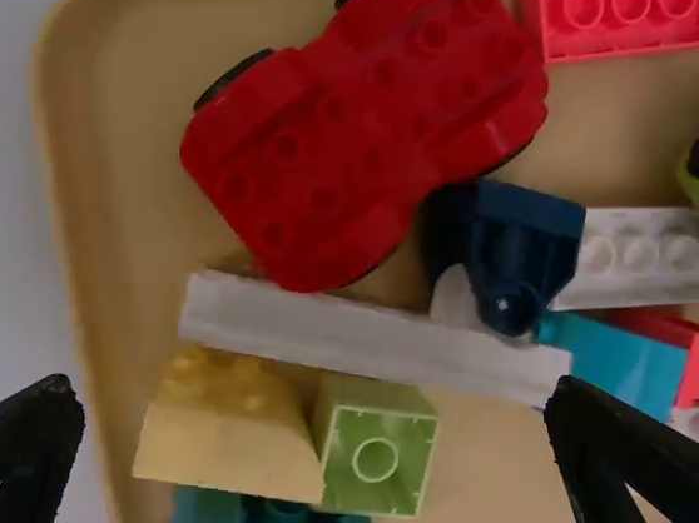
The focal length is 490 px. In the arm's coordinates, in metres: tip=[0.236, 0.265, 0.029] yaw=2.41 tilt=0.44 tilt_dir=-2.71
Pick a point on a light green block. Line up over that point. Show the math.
Light green block: at (376, 446)
Where the gripper would land: (285, 350)
Gap right in the image ≈ 0.025 m
Gap up in the image ≈ -0.030 m
Image right, in the arm's axes = (cos(yaw), sin(yaw)) = (cos(2.41), sin(2.41)) = (-0.744, 0.668)
Image up, in the arm's axes = (-sin(yaw), cos(yaw)) = (-0.668, -0.744)
Move = gap right * image right + gap up * image up = 0.025 * (-0.744, 0.668) + (-0.030) * (-0.668, -0.744) = (0.001, 0.039) m
Target = tip + move = (0.236, 0.265) + (0.001, 0.039) = (0.237, 0.304) m
Distance to move = sqrt(0.001^2 + 0.039^2) = 0.039 m
Lined up before the move (within 0.02 m)? 0.039 >= 0.02, so no
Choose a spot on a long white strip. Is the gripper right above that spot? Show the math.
Long white strip: at (366, 340)
Where the gripper would land: (285, 350)
Gap right in the image ≈ 0.021 m
Gap up in the image ≈ 0.002 m
Image right, in the arm's axes = (cos(yaw), sin(yaw)) = (cos(2.41), sin(2.41)) = (-0.744, 0.668)
Image up, in the arm's axes = (-sin(yaw), cos(yaw)) = (-0.668, -0.744)
Move = gap right * image right + gap up * image up = 0.021 * (-0.744, 0.668) + 0.002 * (-0.668, -0.744) = (-0.017, 0.013) m
Target = tip + move = (0.236, 0.265) + (-0.017, 0.013) = (0.219, 0.278) m
Distance to move = sqrt((-0.017)^2 + 0.013^2) = 0.021 m
Lined up (within 0.02 m)? 0.021 >= 0.02, so no
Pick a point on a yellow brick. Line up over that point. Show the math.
Yellow brick: at (229, 429)
Where the gripper would land: (285, 350)
Gap right in the image ≈ -0.016 m
Gap up in the image ≈ -0.017 m
Image right, in the arm's axes = (cos(yaw), sin(yaw)) = (cos(2.41), sin(2.41)) = (-0.744, 0.668)
Image up, in the arm's axes = (-sin(yaw), cos(yaw)) = (-0.668, -0.744)
Move = gap right * image right + gap up * image up = -0.016 * (-0.744, 0.668) + (-0.017) * (-0.668, -0.744) = (0.023, 0.002) m
Target = tip + move = (0.236, 0.265) + (0.023, 0.002) = (0.259, 0.267) m
Distance to move = sqrt(0.023^2 + 0.002^2) = 0.023 m
Lined up before the move (within 0.02 m)? 0.023 >= 0.02, so no
